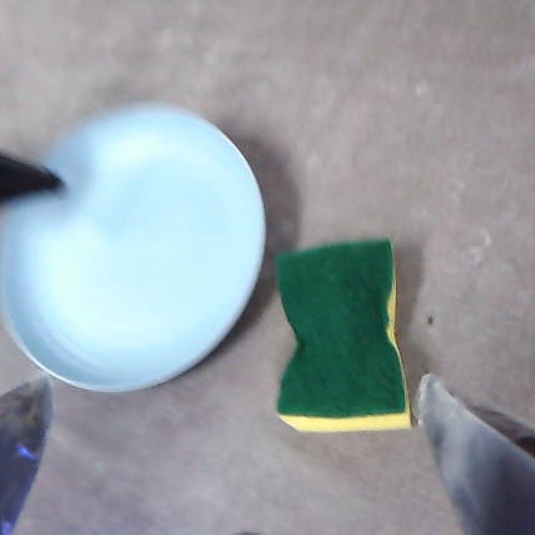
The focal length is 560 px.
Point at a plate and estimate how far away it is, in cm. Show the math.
Position in the image: (135, 252)
Opposite edges: (41, 368), (223, 133)
Span in pixels = sqrt((223 - 41)^2 + (368 - 133)^2) = 297 px
True span ≈ 20.4 cm
Distance from the camera = focal length * true span / span in pixels = 560 * 20.4 / 297 = 38.5 cm
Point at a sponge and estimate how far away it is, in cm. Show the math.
Position in the image: (342, 336)
Opposite edges: (337, 243), (345, 431)
Span in pixels = sqrt((345 - 337)^2 + (431 - 243)^2) = 188 px
True span ≈ 10.3 cm
Distance from the camera = focal length * true span / span in pixels = 560 * 10.3 / 188 = 30.7 cm
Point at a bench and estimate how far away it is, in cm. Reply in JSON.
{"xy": [455, 109], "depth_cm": 36.7}
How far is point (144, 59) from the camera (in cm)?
51.9
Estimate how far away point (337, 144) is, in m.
0.393
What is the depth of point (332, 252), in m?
0.321
